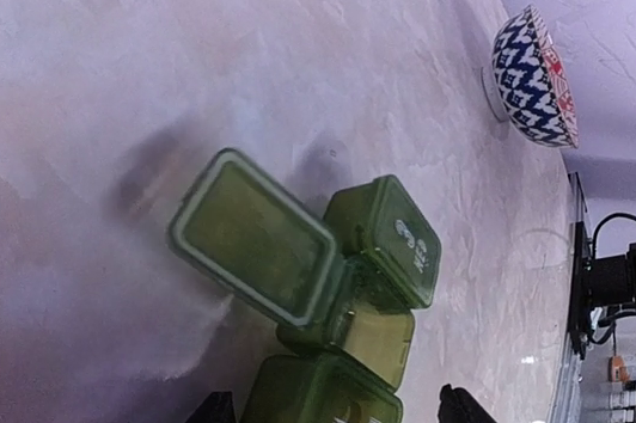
Suppose you stand behind the camera facing the same way. Which shoulder, left or right, is the patterned bowl near (529, 93) closer to?
(A) left
(B) right
-> B
Which way should the gripper drift, left or right, to steer clear of the patterned bowl near (529, 93)?
(A) right
(B) left
-> B
